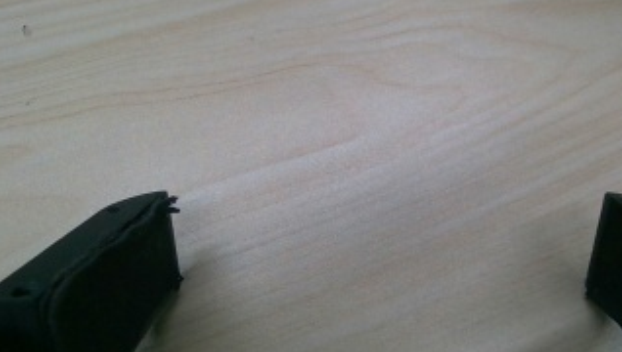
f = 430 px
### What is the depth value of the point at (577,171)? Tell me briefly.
The camera is 10.4 cm from the point at (577,171).

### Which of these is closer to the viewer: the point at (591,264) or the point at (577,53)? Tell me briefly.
Looks like the point at (591,264).

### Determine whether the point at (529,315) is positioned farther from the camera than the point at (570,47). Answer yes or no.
no

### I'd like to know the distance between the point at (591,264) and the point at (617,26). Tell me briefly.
Approximately 8.3 cm.

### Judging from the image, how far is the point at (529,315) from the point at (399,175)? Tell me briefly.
4.4 cm or so.

